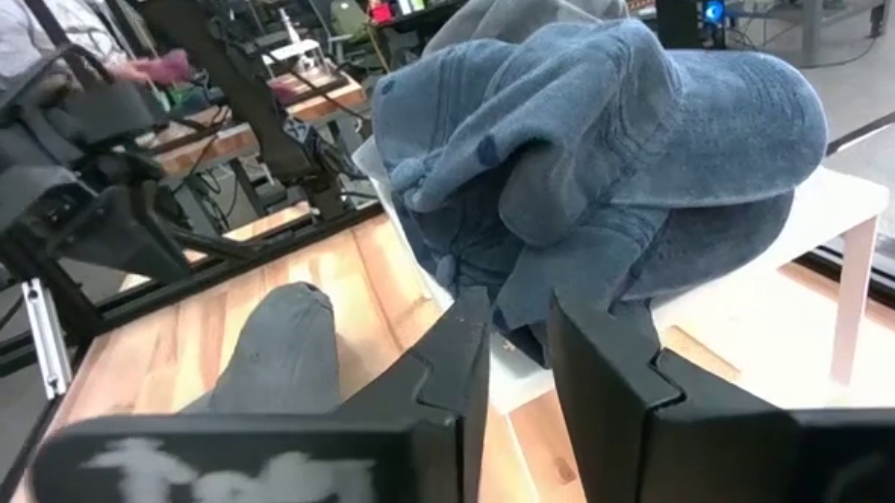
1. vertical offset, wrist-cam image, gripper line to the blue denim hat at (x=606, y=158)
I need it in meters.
0.020 up
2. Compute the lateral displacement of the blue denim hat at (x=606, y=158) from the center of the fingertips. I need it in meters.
0.032 to the right
